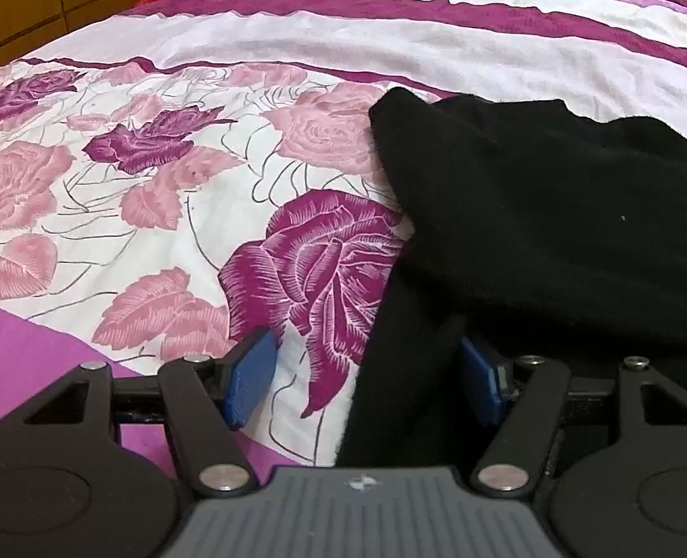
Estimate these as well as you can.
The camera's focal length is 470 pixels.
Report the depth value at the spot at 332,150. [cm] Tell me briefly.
Close to 25 cm.

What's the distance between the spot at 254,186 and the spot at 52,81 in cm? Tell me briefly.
About 32 cm, straight-line.

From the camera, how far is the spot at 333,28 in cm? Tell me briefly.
Somewhere near 42 cm.

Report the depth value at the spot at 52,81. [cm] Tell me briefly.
Around 37 cm.

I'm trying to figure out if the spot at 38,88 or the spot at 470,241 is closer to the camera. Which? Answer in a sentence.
The closer one is the spot at 470,241.

